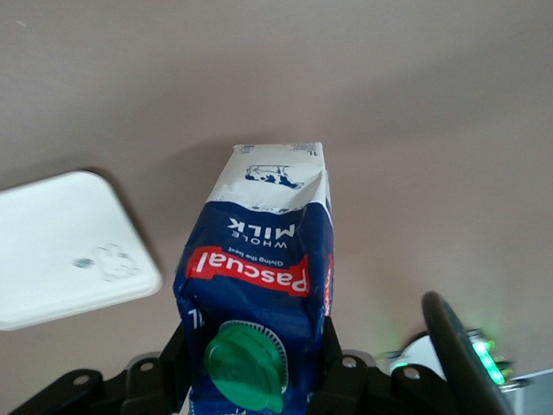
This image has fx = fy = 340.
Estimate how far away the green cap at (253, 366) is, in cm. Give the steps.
Actual size ≈ 3.0 cm
Opposite edges: (204, 362), (287, 369)
Apparent size = √((287 − 204)² + (369 − 362)²) = 83 px
Distance = focal length × actual size / apparent size = 340 × 3.0 / 83 = 12.3 cm
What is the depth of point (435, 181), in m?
0.481
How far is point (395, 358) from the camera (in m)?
0.673
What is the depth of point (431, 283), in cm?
57.9
